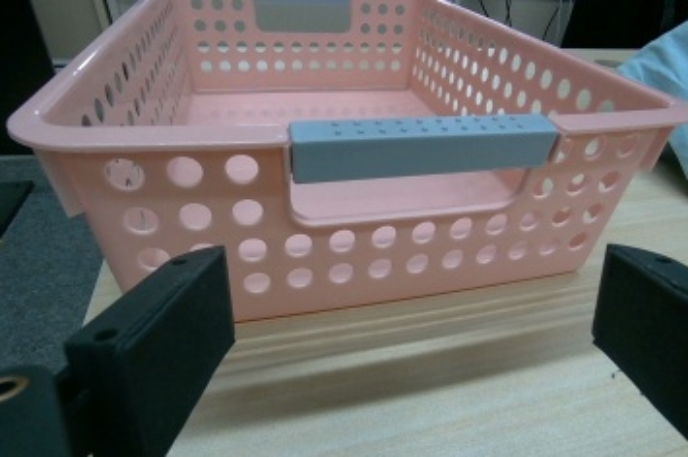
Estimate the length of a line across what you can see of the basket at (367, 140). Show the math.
Physical size ≈ 19.6 cm
Edge pixels: (39, 160), (656, 160)
Size in pixels = 656 - 39 = 617 px
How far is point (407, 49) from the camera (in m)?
0.377
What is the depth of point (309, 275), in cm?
15.5
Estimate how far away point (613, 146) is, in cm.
14.6
